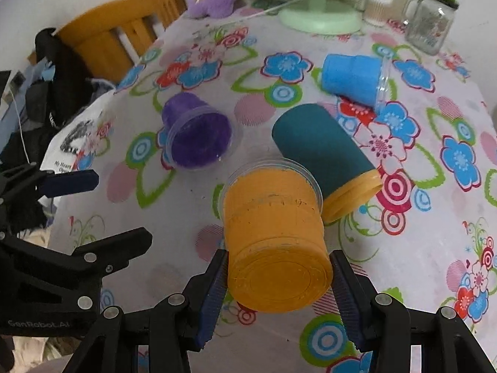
1. Which direction word would mislead someone about where the purple cup at (199, 133) is relative to the green fan, left or right?
A. left
B. right
B.
2. If I poke the left side of the purple cup at (199, 133), as seen in the image, does it move closer to the green fan?
A. yes
B. no
A.
3. Starting at the camera, which would the arm touch after the shorter straight move, the green fan or the blue cup at (358, 78)?
A. the green fan
B. the blue cup
B.
4. In standard pixel coordinates, does the blue cup at (358, 78) have a smaller x-coordinate than the orange cup at (280, 269)?
A. yes
B. no
B.
5. Would a depth camera at this viewpoint give the blue cup at (358, 78) a greater depth reading than the green fan?
A. no
B. yes
A.
6. Is the orange cup at (280, 269)'s pixel column index in the image lower than the blue cup at (358, 78)'s?
A. yes
B. no
A.
